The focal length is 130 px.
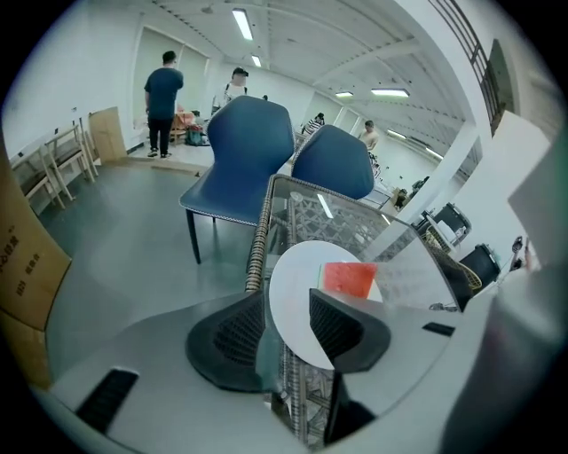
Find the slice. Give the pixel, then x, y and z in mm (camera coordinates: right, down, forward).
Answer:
[350, 279], at (67, 58, 127)

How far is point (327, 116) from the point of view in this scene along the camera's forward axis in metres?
4.575

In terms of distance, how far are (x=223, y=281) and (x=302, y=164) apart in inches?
29.16

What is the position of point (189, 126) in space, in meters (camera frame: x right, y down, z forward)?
(-2.116, -2.150, 2.168)

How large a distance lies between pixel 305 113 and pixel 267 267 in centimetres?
632.3

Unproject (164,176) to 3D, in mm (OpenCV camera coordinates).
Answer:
(-1412, -552, 1197)

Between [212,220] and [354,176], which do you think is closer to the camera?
[354,176]

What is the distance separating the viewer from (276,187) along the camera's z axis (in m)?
0.291

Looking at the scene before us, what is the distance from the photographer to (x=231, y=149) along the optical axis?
0.610 metres

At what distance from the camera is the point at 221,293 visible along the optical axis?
0.642 m

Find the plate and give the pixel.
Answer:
[298, 285]

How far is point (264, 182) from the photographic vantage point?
720 millimetres

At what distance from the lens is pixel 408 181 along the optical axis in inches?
148.21

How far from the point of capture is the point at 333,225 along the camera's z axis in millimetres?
275

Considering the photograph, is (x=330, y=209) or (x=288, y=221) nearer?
(x=288, y=221)

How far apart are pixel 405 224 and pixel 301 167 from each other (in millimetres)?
498

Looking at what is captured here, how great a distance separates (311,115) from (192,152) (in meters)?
4.842

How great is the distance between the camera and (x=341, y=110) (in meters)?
4.337

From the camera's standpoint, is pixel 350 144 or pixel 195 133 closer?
pixel 350 144
